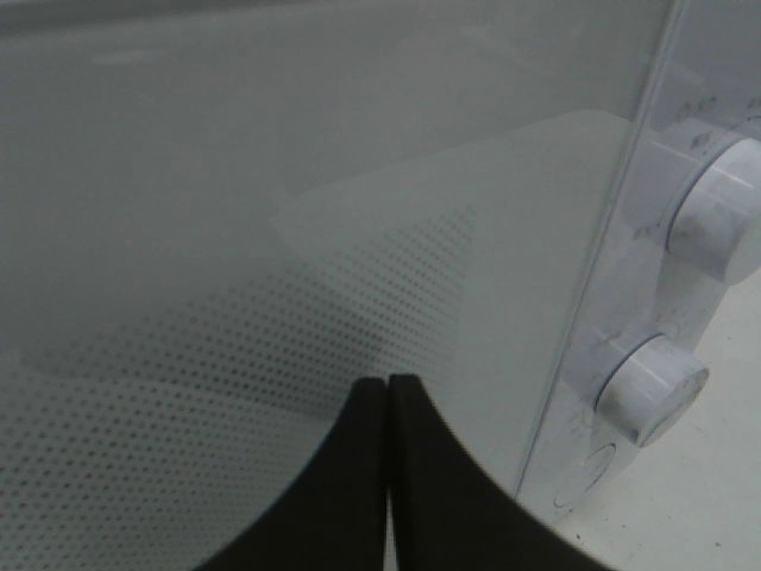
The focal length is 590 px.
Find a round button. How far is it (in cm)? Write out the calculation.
Location: (659, 381)
Opposite edges: (618, 427), (684, 351)
Size in pixels = √((684 − 618)² + (427 − 351)²) = 101 px
Physical size ≈ 3.5 cm
Depth = focal length × physical size ÷ size in pixels = 590 × 3.5 ÷ 101 = 20.4 cm
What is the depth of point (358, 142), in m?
0.095
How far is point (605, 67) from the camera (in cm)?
12.1
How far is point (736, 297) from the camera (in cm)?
44.0
